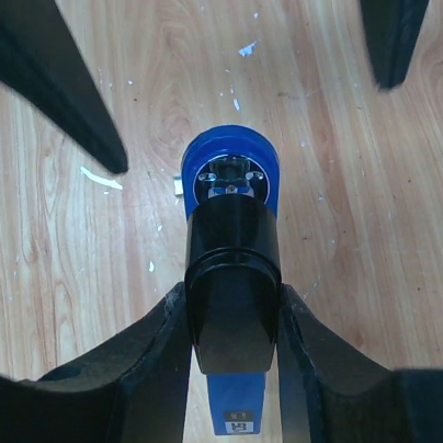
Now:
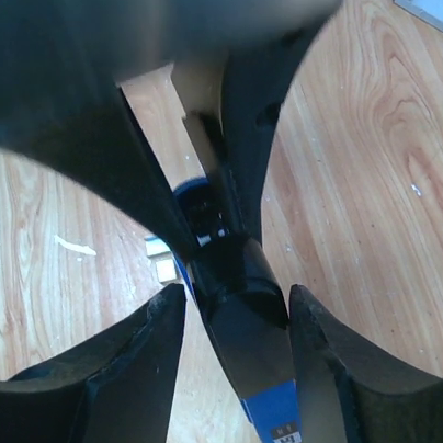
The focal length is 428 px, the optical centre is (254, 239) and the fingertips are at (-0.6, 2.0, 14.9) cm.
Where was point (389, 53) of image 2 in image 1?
out of view
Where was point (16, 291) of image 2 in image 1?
[42, 220]
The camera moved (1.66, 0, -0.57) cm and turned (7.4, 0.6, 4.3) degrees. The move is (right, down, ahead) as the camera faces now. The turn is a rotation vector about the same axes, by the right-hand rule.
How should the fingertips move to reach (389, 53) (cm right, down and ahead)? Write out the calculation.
Match in image 1: out of view, so can't triangulate
Estimated depth ≈ 32.9 cm
Right of the camera ≈ 10.5 cm
Down from the camera ≈ -14.5 cm
From the fingertips = (right, down, depth) - fingertips = (10.5, -14.5, 32.9) - (-0.6, 2.0, 14.9) = (11.1, -16.5, 18.0) cm
Would the fingertips close on that exact spot? no
